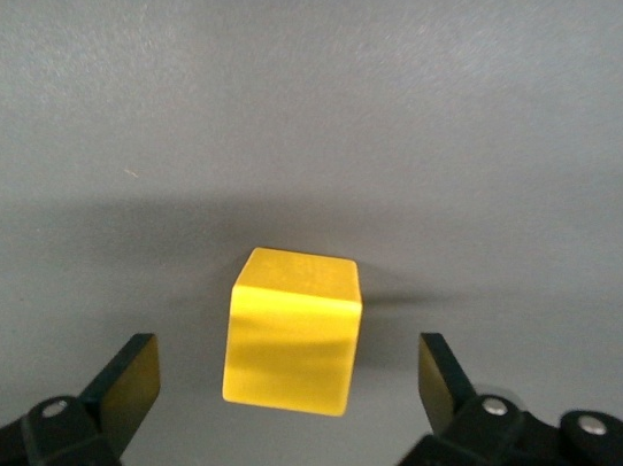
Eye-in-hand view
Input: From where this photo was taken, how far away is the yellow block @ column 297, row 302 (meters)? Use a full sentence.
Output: The camera sees the yellow block @ column 297, row 302 at a depth of 0.165 meters.
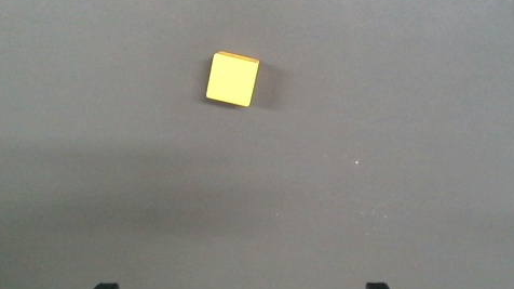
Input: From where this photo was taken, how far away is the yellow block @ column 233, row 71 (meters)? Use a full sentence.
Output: The camera sees the yellow block @ column 233, row 71 at a depth of 0.463 meters.
